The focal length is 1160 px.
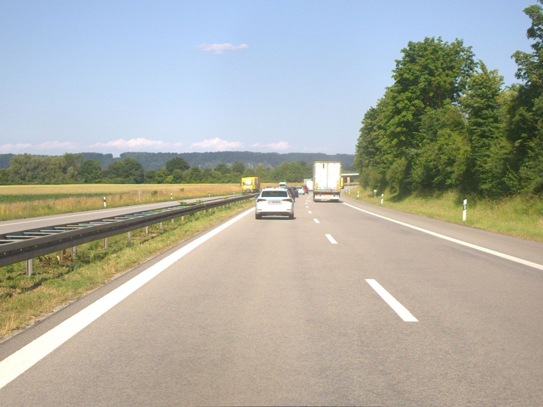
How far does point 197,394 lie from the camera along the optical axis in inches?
336

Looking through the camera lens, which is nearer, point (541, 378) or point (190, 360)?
point (541, 378)

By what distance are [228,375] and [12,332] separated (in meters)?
3.35

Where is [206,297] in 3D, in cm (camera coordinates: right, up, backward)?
(-88, -127, -1586)

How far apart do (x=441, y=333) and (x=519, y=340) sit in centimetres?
83

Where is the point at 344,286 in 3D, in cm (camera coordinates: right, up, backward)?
(112, -126, -1777)

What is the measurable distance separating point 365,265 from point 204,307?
835 cm

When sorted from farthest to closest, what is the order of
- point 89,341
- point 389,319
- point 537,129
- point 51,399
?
point 537,129 → point 389,319 → point 89,341 → point 51,399

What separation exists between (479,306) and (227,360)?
5739 mm

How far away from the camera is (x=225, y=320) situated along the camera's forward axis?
519 inches

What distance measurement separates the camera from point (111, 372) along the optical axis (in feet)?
31.1

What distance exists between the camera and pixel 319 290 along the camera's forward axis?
1704 centimetres

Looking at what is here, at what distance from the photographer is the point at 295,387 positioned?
877 cm

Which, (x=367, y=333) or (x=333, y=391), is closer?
(x=333, y=391)

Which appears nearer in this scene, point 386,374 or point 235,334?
point 386,374

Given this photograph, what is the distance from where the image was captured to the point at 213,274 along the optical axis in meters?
19.6

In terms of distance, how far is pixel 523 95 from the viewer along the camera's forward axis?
5625 cm

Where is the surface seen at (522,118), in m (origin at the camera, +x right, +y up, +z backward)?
(12.13, 4.10, -56.06)

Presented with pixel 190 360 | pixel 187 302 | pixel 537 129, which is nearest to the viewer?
pixel 190 360

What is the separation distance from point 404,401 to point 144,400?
72.8 inches

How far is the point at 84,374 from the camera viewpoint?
9358 mm

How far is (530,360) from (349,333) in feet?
7.72

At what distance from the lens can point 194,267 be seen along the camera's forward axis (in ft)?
69.8
